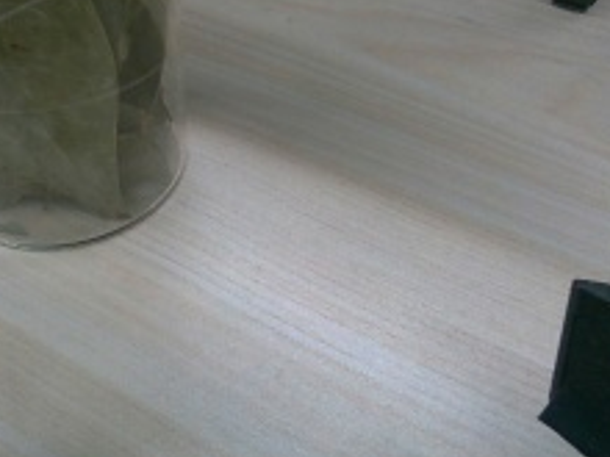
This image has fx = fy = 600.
### Can you estimate how far the spot at pixel [79, 444] is from the spot at pixel [345, 51]? I need it in centimeters.
That's roughly 14.3 centimetres.

### Can you estimate how far the spot at pixel [342, 184] is from the spot at pixel [492, 239]? I need it in centimeters.
That's roughly 3.8 centimetres.

### Can you estimate how far the spot at pixel [400, 264] is from the spot at pixel [375, 328]? I need it in centimeters.
That's roughly 1.9 centimetres.

### What distance separates the spot at pixel [400, 264] from the camera? I need it in centimeters.
The depth is 14.4 centimetres.

### Say whether the spot at pixel [79, 444] sits closer to the lens than the spot at pixel [492, 239] does. Return a boolean.
true

